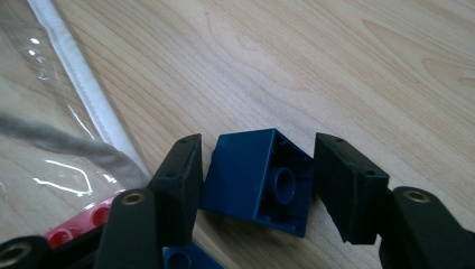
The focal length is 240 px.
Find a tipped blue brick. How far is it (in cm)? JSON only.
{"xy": [254, 179], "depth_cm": 7.6}
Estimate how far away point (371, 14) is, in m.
0.14
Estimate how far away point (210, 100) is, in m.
0.12
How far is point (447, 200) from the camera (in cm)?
10.4
